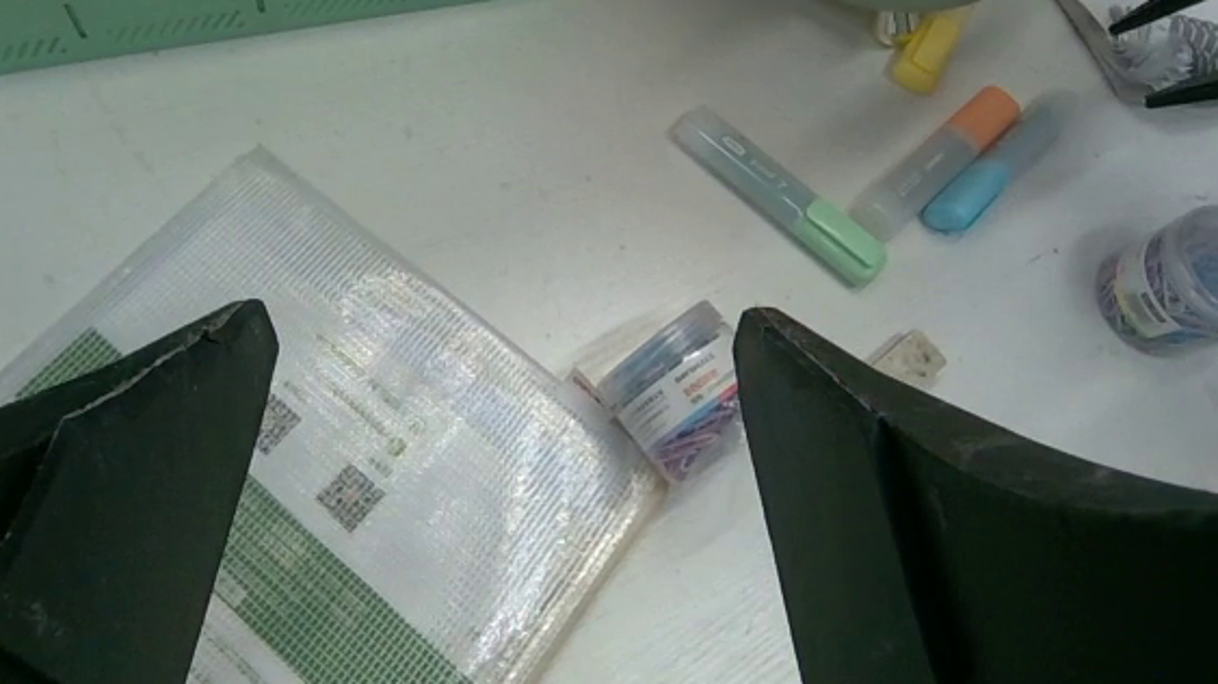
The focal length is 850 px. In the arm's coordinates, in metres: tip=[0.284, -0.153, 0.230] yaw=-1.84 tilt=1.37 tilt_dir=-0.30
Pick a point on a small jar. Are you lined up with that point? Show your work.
Small jar: pixel (1164, 291)
Going straight down, the gripper lands at: (436, 517)
Offset right in the image ~ 0.328 m
Offset up in the image ~ 0.104 m
Image right, in the arm's axes = (cos(yaw), sin(yaw)) = (cos(-1.84), sin(-1.84)) = (-0.266, -0.964)
Image up, in the arm's axes = (-sin(yaw), cos(yaw)) = (0.964, -0.266)
Move = offset right * image right + offset up * image up = 0.328 * (-0.266, -0.964) + 0.104 * (0.964, -0.266) = (0.013, -0.344) m
Target = tip + move = (0.284, -0.153) + (0.013, -0.344) = (0.297, -0.497) m
Length of the move = sqrt(0.013**2 + (-0.344)**2) = 0.344 m
Lined up (within 0.02 m)? 0.344 >= 0.02, so no
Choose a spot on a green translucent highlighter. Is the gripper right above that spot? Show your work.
Green translucent highlighter: pixel (708, 139)
Going straight down, the gripper lands at: (436, 517)
Offset right in the image ~ 0.123 m
Offset up in the image ~ 0.181 m
Image right, in the arm's axes = (cos(yaw), sin(yaw)) = (cos(-1.84), sin(-1.84)) = (-0.266, -0.964)
Image up, in the arm's axes = (-sin(yaw), cos(yaw)) = (0.964, -0.266)
Move = offset right * image right + offset up * image up = 0.123 * (-0.266, -0.964) + 0.181 * (0.964, -0.266) = (0.142, -0.167) m
Target = tip + move = (0.284, -0.153) + (0.142, -0.167) = (0.426, -0.320) m
Length of the move = sqrt(0.142**2 + (-0.167)**2) = 0.219 m
Lined up (within 0.02 m)? 0.219 >= 0.02, so no
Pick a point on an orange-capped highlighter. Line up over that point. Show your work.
Orange-capped highlighter: pixel (909, 187)
Going straight down, the gripper lands at: (436, 517)
Offset right in the image ~ 0.231 m
Offset up in the image ~ 0.167 m
Image right, in the arm's axes = (cos(yaw), sin(yaw)) = (cos(-1.84), sin(-1.84)) = (-0.266, -0.964)
Image up, in the arm's axes = (-sin(yaw), cos(yaw)) = (0.964, -0.266)
Move = offset right * image right + offset up * image up = 0.231 * (-0.266, -0.964) + 0.167 * (0.964, -0.266) = (0.100, -0.267) m
Target = tip + move = (0.284, -0.153) + (0.100, -0.267) = (0.384, -0.420) m
Length of the move = sqrt(0.100**2 + (-0.267)**2) = 0.285 m
Lined up before the move (within 0.02 m)? 0.285 >= 0.02, so no
